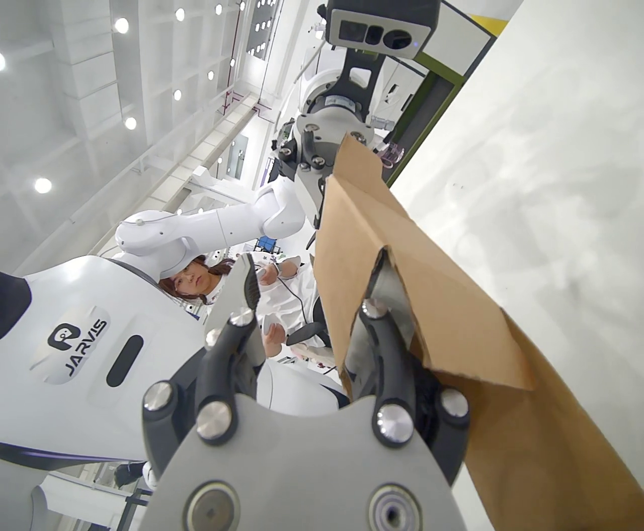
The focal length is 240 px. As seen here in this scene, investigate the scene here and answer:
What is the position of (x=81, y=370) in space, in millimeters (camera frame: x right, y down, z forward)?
(-286, 145, 265)

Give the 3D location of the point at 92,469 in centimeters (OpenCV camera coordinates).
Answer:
(-312.3, 303.3, 284.6)

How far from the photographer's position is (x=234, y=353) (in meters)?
0.073

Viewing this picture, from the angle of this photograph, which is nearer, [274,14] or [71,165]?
[71,165]

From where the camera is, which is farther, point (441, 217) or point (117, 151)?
point (117, 151)

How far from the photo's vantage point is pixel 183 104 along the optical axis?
16.743 ft

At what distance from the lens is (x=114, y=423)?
0.922 feet

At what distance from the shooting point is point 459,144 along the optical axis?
1.334 feet

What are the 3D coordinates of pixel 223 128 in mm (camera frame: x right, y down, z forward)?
(-2397, -3124, 5998)

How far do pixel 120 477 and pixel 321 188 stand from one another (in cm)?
275.7

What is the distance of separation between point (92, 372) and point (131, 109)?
5662 mm

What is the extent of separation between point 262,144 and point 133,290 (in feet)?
21.613

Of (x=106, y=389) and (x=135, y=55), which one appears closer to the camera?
(x=106, y=389)

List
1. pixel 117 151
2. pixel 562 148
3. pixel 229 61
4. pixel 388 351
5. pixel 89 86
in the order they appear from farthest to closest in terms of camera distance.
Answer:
pixel 229 61
pixel 117 151
pixel 89 86
pixel 562 148
pixel 388 351

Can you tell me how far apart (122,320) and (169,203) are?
219.81 inches

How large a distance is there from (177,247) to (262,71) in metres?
7.089

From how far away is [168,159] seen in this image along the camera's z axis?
5275 mm

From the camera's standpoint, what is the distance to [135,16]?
3356 millimetres

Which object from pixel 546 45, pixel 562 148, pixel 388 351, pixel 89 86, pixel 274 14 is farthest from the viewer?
pixel 274 14

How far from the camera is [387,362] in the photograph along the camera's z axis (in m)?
0.069

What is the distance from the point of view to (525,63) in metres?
0.309

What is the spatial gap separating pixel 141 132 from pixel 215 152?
1595 millimetres

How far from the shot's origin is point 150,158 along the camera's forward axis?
4.836 metres
